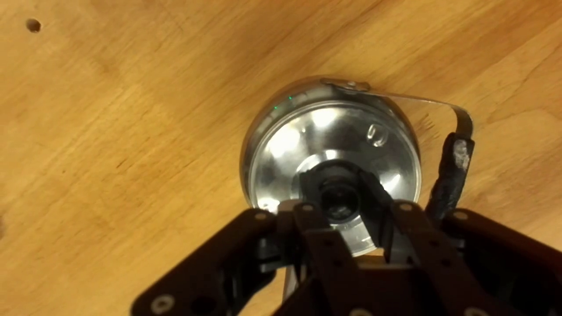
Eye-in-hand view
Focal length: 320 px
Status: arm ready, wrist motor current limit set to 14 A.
**Question:** Identify the one closer to the camera: the spot at 372,114 or the spot at 470,215. Return JSON.
**Answer:** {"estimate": "spot at 470,215"}

**Question:** So how far is the spot at 362,28 from the lid at 281,164 in millimetres? Return JSON.
**Answer:** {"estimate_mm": 121}

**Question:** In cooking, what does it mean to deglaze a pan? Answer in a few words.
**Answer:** Loosening browned bits with liquid

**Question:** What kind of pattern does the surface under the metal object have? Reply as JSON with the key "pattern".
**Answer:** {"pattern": "wood grain"}

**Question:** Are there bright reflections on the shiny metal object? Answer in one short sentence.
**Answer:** Yes, bright spots of light reflect off its shiny top.

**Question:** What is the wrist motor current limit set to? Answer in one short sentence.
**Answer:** The wrist motor current limit is set to 14 A.

**Question:** Tell me the distance between the spot at 197,131 and the spot at 441,133. [millimetres] Return JSON.
**Answer:** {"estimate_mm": 190}

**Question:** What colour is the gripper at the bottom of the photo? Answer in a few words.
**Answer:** Mostly black

**Question:** How much greater is the camera distance to the spot at 362,28 than to the lid at 281,164 in millimetres? Return JSON.
**Answer:** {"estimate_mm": 48}

